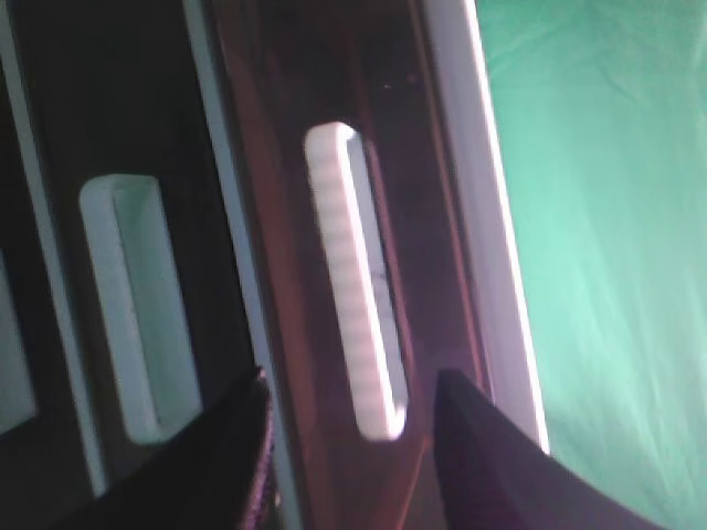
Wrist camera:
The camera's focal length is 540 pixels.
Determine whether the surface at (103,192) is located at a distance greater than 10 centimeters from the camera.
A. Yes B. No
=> A.
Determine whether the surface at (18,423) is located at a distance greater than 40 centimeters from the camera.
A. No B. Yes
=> A.
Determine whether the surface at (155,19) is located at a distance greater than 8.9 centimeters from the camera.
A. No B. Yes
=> B.
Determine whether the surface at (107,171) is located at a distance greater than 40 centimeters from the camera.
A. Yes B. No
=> B.
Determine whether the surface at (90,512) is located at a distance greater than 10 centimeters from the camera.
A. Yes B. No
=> B.
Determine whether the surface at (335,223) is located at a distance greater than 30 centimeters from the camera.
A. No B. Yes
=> A.
